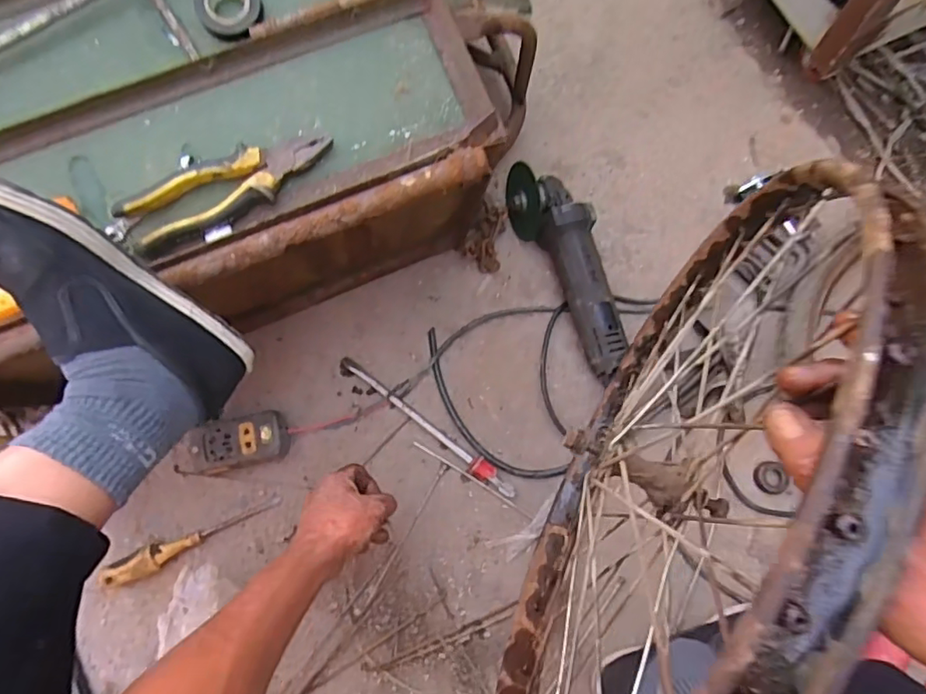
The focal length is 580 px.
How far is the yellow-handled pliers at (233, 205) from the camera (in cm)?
51.0
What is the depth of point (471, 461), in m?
0.727
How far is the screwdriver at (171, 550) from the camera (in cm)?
69.4
